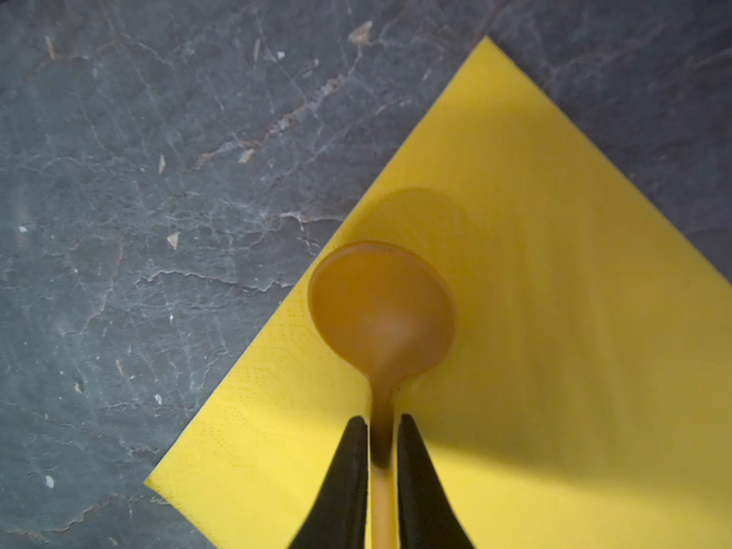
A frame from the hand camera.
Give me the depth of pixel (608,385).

3.2 inches.

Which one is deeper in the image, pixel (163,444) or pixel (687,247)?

Pixel (163,444).

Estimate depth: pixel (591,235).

2.9 inches.

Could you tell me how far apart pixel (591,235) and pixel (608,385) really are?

1.6 inches.

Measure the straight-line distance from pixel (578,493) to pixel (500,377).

1.7 inches.

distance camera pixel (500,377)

3.5 inches.

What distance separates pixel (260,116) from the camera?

3.6 inches.

